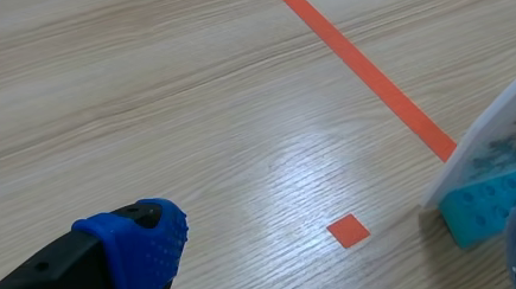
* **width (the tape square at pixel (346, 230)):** 1.8 centimeters
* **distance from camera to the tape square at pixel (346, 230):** 28.3 centimeters
